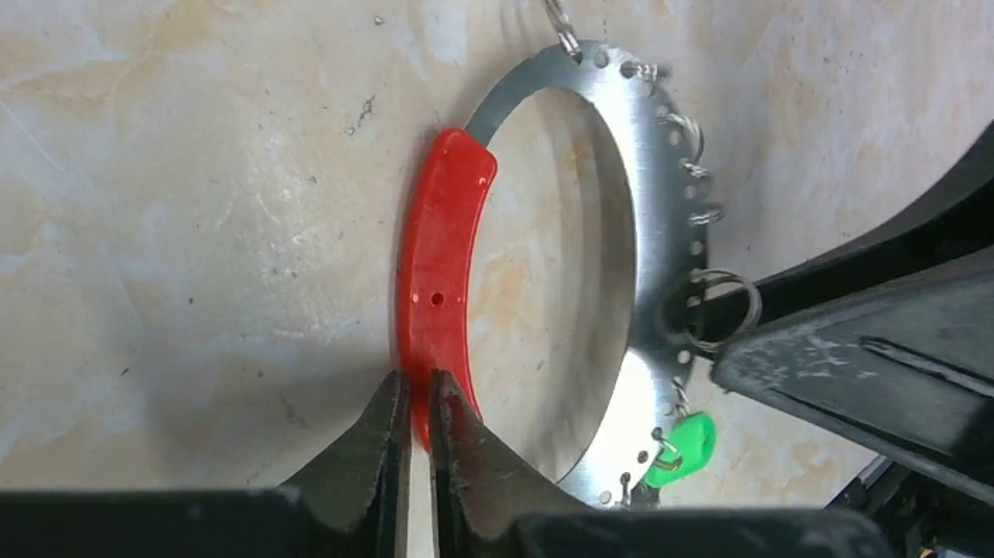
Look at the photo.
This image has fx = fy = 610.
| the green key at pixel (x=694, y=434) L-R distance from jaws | right: 10 centimetres |
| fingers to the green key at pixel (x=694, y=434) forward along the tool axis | 3 centimetres |
